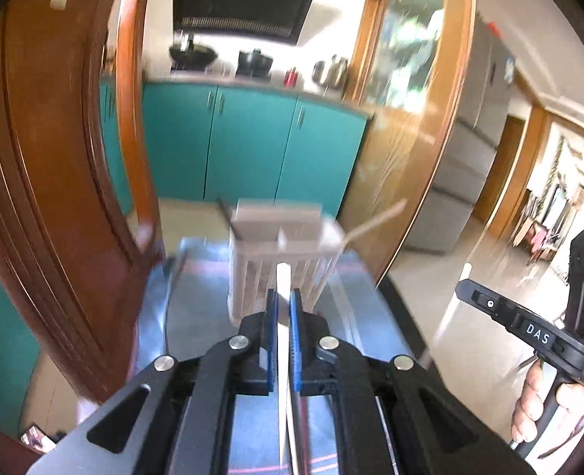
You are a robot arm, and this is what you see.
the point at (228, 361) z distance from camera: 0.063 metres.
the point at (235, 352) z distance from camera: 0.068 metres.
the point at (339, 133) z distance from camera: 1.255 metres.
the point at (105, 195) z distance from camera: 0.195 metres.
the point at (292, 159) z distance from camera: 1.310 metres.
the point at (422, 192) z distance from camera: 0.820 metres.
